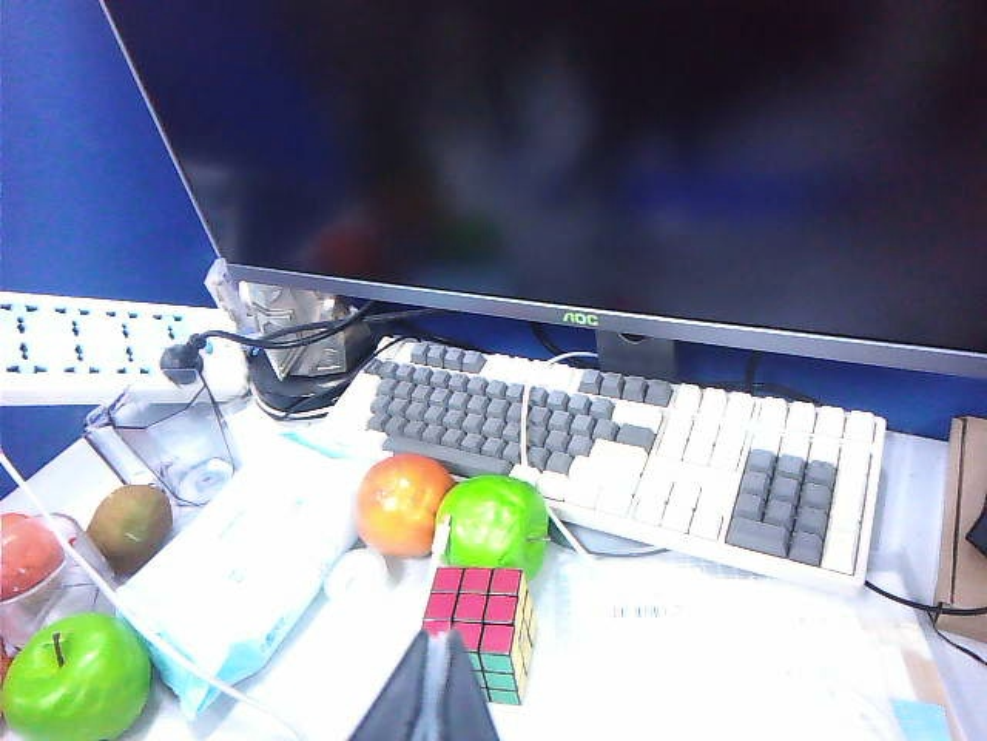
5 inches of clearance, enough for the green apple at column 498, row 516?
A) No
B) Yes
B)
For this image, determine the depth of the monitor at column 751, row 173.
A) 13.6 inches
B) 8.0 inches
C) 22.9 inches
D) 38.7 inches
A)
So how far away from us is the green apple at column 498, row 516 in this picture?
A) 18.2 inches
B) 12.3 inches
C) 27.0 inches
A)
